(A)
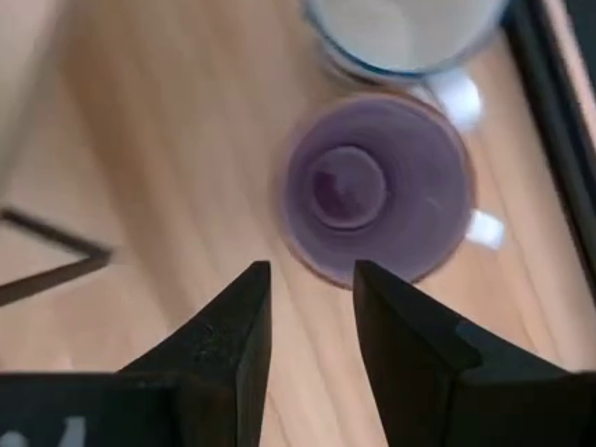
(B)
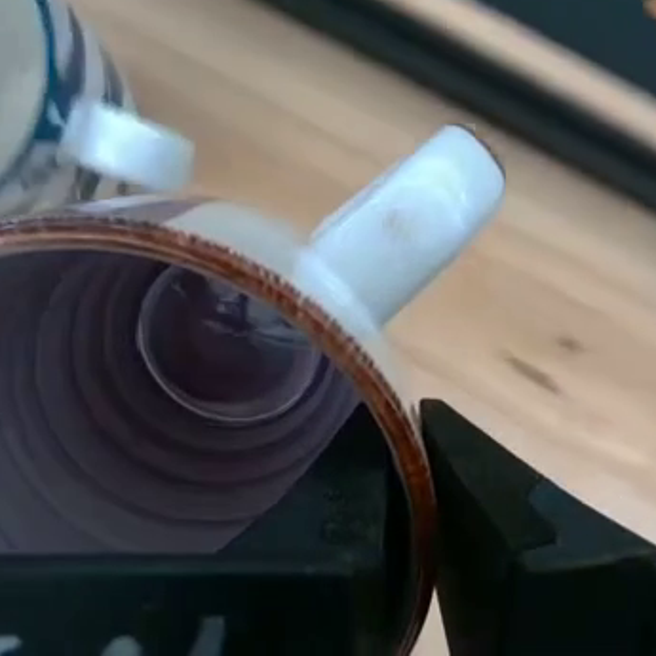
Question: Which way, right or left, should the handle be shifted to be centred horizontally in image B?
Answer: Right.

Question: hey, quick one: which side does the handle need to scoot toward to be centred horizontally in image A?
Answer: Left.

